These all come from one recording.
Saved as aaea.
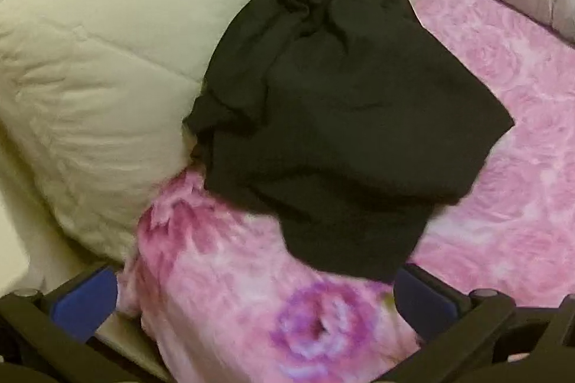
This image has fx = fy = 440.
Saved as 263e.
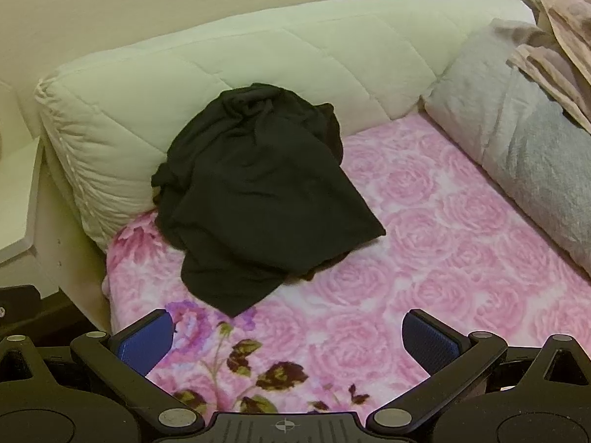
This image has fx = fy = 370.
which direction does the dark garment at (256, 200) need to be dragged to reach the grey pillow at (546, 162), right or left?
Right.

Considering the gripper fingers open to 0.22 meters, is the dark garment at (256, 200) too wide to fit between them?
Yes.

